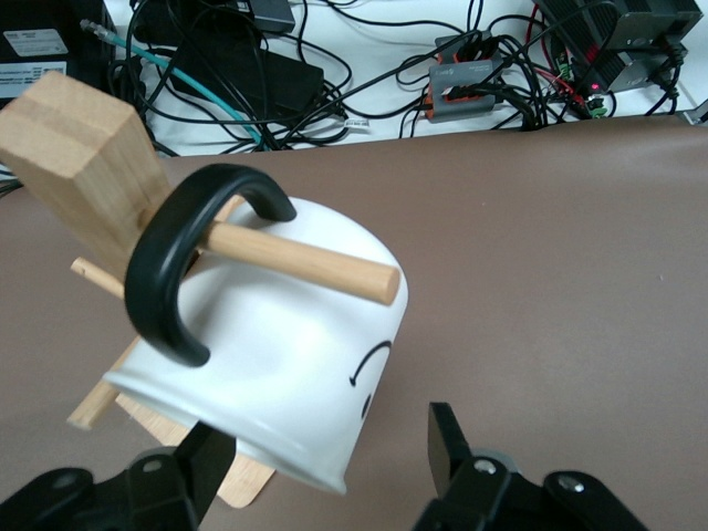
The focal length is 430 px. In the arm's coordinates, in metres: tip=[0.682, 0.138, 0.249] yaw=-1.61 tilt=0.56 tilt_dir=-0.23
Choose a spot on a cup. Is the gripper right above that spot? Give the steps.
Cup: at (276, 365)
Where the gripper would land: (330, 432)
Error right in the image ≈ -0.019 m
Error up in the image ≈ 0.015 m
Image right, in the arm's axes = (cos(yaw), sin(yaw)) = (cos(-1.61), sin(-1.61)) = (-0.039, -0.999)
Image up, in the arm's axes = (-sin(yaw), cos(yaw)) = (0.999, -0.039)
Move = error right × image right + error up × image up = -0.019 × (-0.039, -0.999) + 0.015 × (0.999, -0.039) = (0.016, 0.018) m
New position = tip + move = (0.682, 0.138) + (0.016, 0.018) = (0.698, 0.156) m
Distance to move = √(0.016² + 0.018²) = 0.024 m
Lined up (within 0.02 m)? 0.024 ≥ 0.02, so no
